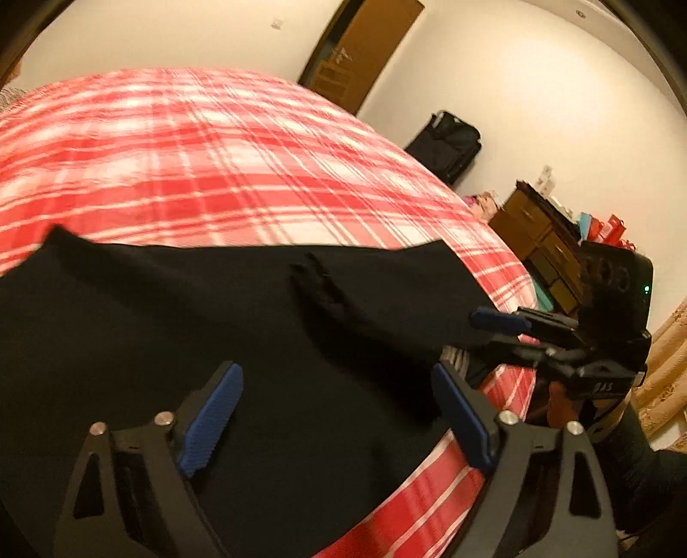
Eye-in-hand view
**Question:** quick q: the red plaid bed seen at (x=215, y=150) farther from cam than the black pants seen at (x=215, y=326)? Return JSON.
**Answer:** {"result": true}

**Question:** quick q: the point at (x=129, y=399) farther from cam than the point at (x=475, y=125)? Return JSON.
**Answer:** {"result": false}

**Question:** quick q: the point at (x=512, y=232) farther from cam than the point at (x=240, y=384)? Return JSON.
**Answer:** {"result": true}

**Question:** quick q: the point at (x=404, y=227) farther from cam than the point at (x=184, y=397)? Return JSON.
**Answer:** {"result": true}

**Question:** Compute the depth of the point at (x=363, y=184) in camera coordinates. (in mm) Return JSON.
**Answer:** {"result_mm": 387}

